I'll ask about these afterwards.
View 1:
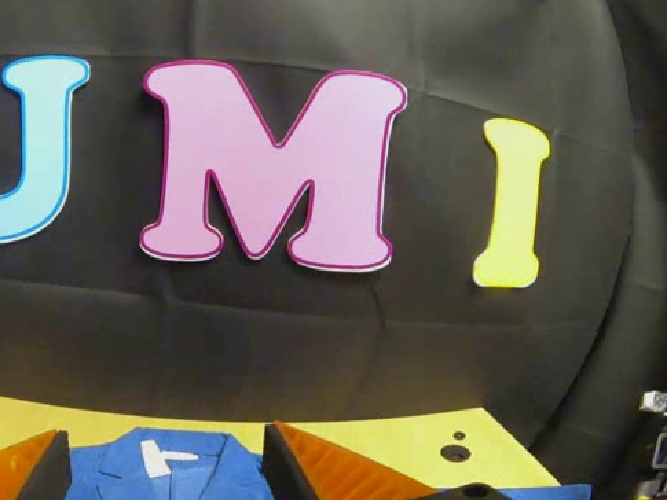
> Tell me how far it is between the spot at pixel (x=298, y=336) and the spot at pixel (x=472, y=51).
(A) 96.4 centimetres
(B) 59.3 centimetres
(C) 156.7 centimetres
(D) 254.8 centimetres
(B)
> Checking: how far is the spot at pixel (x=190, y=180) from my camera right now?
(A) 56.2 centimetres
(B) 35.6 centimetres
(A)
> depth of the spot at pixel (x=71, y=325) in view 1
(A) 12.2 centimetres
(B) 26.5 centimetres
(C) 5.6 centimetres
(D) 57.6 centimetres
(D)
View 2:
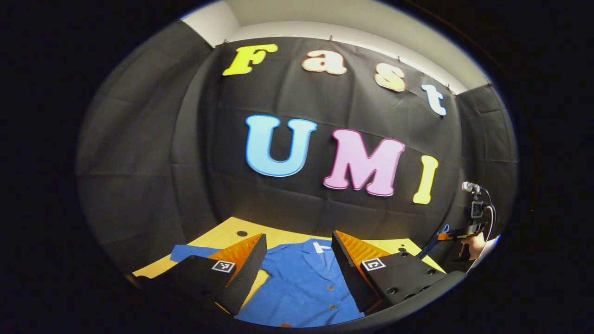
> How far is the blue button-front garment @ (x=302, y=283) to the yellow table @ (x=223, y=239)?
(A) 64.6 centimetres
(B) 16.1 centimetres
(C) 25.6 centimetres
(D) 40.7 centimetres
(D)
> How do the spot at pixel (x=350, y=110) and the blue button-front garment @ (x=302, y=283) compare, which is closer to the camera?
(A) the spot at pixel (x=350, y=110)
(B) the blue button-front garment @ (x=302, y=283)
(B)
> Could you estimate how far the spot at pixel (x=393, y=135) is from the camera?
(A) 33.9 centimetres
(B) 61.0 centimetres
(B)
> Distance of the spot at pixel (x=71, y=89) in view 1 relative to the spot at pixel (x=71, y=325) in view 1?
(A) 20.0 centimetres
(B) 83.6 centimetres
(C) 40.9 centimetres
(C)
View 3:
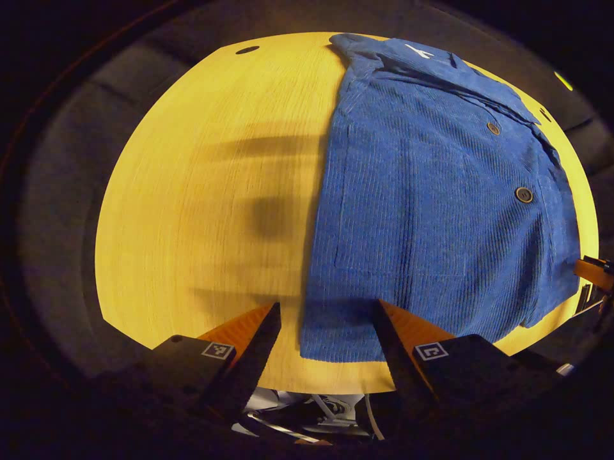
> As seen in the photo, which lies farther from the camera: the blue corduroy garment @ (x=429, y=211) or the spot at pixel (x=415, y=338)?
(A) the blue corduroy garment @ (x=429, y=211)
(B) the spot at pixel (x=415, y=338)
(A)
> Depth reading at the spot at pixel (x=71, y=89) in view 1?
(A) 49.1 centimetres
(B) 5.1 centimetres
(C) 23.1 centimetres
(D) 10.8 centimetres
(A)
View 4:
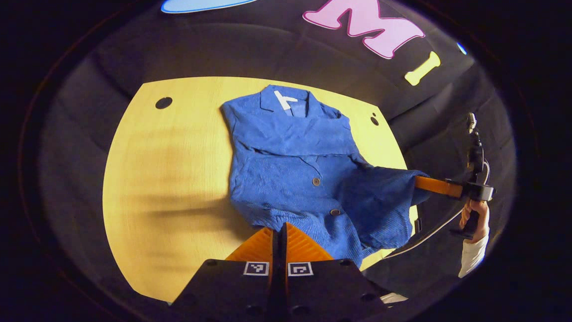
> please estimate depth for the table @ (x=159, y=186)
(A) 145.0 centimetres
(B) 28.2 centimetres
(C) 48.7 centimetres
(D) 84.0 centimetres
(B)
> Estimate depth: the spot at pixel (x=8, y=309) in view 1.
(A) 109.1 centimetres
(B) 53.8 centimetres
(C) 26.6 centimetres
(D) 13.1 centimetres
(B)
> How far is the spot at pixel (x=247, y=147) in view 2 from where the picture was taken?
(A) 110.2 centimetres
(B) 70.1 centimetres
(B)
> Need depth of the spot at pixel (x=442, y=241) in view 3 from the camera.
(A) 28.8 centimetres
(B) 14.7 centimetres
(B)
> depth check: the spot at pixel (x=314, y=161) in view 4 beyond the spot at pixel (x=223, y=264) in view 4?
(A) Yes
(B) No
(A)
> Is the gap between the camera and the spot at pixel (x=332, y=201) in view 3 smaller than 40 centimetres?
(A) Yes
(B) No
(A)
